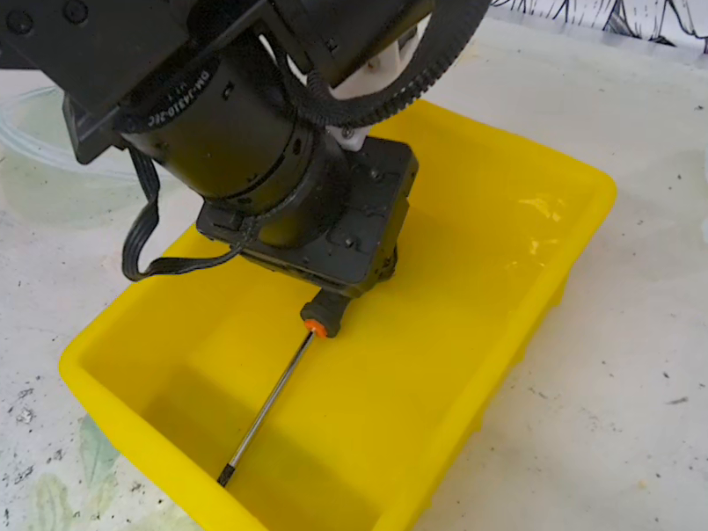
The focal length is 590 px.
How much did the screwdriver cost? Can't tell from the photo.
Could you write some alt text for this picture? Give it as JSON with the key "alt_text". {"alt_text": "A black robot arm over a yellow plastic bin with a screwdriver in it, on a pale, marked surface."}
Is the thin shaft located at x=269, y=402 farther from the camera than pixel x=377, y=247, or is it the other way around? thin shaft located at x=269, y=402
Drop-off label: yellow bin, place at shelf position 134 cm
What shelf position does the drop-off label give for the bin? The label gives a shelf position of 134 cm.
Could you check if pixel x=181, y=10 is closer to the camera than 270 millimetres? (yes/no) Yes
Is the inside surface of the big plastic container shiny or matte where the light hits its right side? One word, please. Shiny
